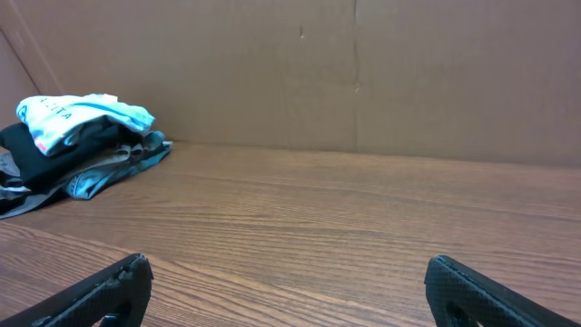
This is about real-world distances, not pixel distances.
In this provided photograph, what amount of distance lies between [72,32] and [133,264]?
2.854ft

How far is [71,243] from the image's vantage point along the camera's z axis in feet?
1.376

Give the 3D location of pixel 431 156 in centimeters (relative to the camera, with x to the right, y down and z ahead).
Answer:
(29.2, -1.1, 59.6)

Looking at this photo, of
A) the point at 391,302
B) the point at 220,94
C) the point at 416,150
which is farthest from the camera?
the point at 220,94

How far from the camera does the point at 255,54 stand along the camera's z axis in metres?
0.606

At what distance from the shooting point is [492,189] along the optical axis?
47.1 centimetres

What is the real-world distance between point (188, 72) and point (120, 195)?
309 mm

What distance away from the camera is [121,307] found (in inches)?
3.18

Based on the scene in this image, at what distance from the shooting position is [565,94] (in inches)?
19.00

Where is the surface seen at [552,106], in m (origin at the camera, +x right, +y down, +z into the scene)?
(0.449, -0.094, 0.495)

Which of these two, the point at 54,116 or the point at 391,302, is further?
the point at 54,116

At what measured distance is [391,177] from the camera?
52.9 centimetres

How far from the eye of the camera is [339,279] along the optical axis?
1.076 ft

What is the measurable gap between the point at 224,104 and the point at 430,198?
0.473 meters

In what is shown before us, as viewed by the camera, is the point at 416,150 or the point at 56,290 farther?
the point at 416,150

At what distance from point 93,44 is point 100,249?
0.556 metres

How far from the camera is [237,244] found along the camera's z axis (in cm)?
39.3

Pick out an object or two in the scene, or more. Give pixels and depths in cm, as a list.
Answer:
- brown cardboard wall (364, 74): 56.6 cm
